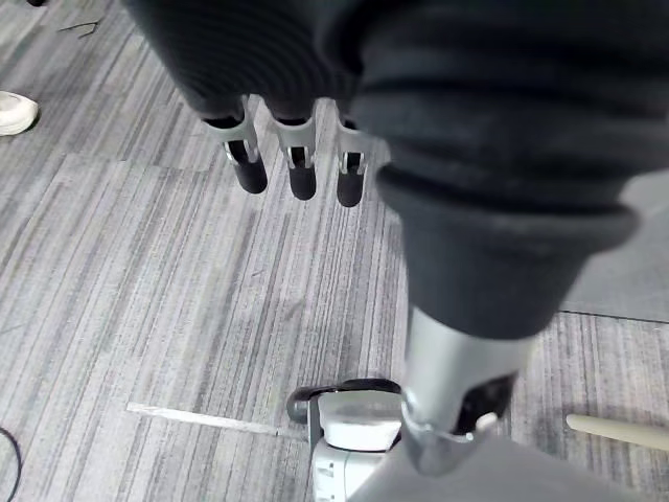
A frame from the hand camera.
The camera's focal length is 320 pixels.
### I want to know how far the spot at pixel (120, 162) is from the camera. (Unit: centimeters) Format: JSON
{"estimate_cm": 68.9}

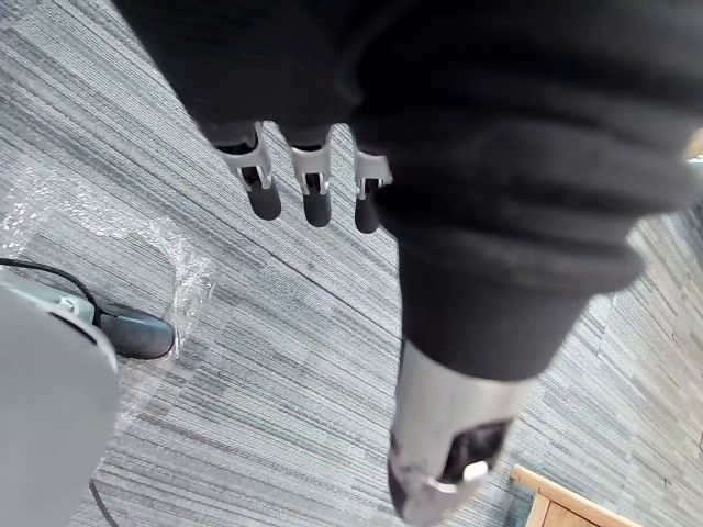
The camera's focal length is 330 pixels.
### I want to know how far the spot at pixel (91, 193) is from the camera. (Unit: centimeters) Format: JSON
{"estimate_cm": 45.5}

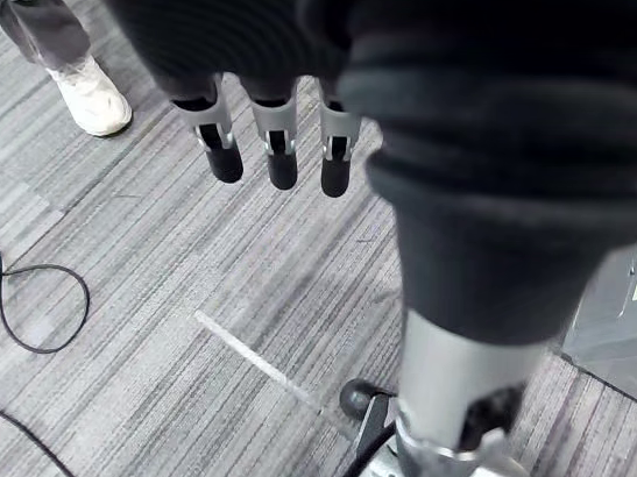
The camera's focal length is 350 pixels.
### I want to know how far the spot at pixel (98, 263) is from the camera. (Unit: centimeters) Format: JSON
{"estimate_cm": 59.1}

